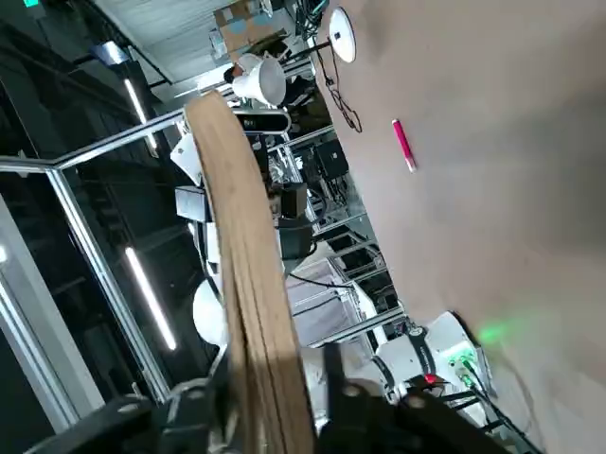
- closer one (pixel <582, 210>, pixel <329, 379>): Pixel <329, 379>
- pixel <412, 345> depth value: 99 cm
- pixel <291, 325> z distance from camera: 12 cm
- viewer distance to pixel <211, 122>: 13 cm
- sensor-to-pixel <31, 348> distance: 104 cm
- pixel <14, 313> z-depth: 104 cm
